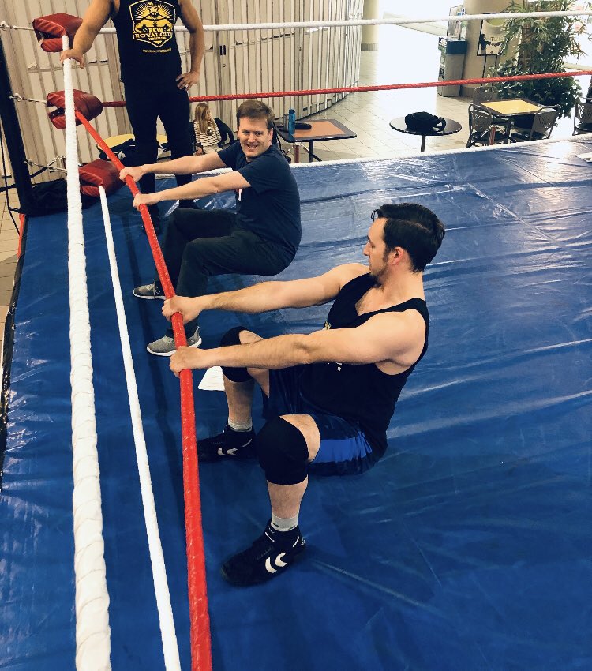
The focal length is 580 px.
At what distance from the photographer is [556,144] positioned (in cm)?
468

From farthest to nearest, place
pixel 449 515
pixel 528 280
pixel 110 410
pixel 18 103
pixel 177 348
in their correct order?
1. pixel 18 103
2. pixel 528 280
3. pixel 110 410
4. pixel 449 515
5. pixel 177 348

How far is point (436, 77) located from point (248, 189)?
9270mm

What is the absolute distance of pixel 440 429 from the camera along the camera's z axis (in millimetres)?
2033

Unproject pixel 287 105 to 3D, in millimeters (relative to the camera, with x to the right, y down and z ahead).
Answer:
(-109, -3028, 7645)

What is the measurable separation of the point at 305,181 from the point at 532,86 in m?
3.87

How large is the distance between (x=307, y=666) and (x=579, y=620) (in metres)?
0.70

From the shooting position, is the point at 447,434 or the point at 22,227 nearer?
the point at 447,434

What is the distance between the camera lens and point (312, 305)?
6.11 feet

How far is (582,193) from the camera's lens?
3.85m

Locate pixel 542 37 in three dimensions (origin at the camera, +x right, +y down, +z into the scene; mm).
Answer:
(2674, -3230, 6297)

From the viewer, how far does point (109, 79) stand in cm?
564

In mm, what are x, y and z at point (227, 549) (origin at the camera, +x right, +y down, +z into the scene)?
(-192, 601, 1636)

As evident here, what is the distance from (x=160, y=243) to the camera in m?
3.06

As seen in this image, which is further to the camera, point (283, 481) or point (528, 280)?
point (528, 280)

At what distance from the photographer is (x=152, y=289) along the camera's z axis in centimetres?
268

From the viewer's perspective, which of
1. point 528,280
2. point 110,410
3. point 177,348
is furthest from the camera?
point 528,280

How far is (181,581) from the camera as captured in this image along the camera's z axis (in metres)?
1.54

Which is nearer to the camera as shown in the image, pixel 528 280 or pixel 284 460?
pixel 284 460

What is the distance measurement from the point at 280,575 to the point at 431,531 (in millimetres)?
457

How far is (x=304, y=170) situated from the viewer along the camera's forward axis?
4.07 meters

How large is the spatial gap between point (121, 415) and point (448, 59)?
9.08 meters

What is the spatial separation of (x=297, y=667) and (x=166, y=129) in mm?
2553
